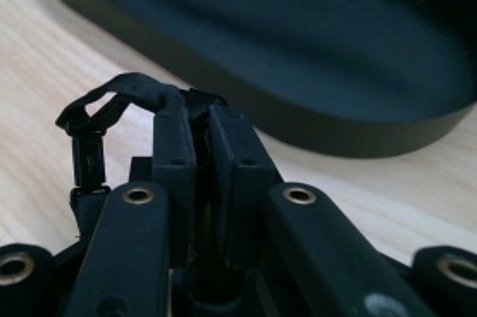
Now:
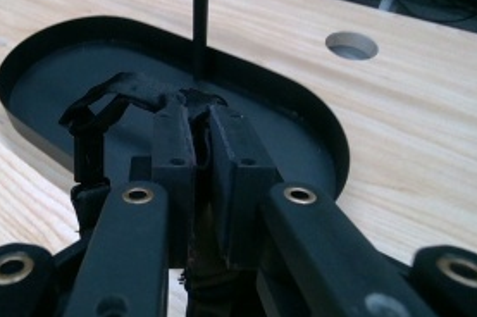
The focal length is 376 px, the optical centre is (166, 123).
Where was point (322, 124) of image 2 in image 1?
[457, 5]
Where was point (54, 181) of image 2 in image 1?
[107, 55]
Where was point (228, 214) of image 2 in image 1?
on the gripper
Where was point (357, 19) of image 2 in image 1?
out of view
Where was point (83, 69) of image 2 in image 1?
out of view
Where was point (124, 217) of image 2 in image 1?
on the gripper
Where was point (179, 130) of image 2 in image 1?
on the gripper
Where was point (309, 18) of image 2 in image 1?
out of view
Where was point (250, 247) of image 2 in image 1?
on the gripper
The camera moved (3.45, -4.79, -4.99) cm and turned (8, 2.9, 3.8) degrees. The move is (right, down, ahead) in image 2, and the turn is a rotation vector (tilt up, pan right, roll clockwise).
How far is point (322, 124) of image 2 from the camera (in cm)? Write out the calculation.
In image 1: (457, 5)
Lens distortion: small
Without the rotation = (457, 5) rotated by (-8, -2.9, -3.8) degrees = (412, 47)
Shift in x = 412 - 322 = 90 px
Pixels from centre = 412 - 166 = 246 px
Depth = (focal length * move right - pixels from centre * move ahead) / shift = (376 * 3.45 - 246 * (-4.99)) / 90 = (1297.2 - (-1227.54)) / 90 = 2524.74 / 90 = 28.1 cm
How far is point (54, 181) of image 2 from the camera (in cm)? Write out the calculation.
In image 1: (107, 55)
Lens distortion: small
Without the rotation = (107, 55) rotated by (-8, -2.9, -3.8) degrees = (86, 112)
Shift in y = 112 - 181 = -69 px
Pixels from centre = 112 - 123 = -11 px
Depth = (focal length * move down - pixels from centre * move ahead) / shift = (376 * (-4.79) - (-11) * (-4.99)) / (-69) = (-1801.04 - 54.89) / (-69) = -1855.93 / (-69) = 26.9 cm
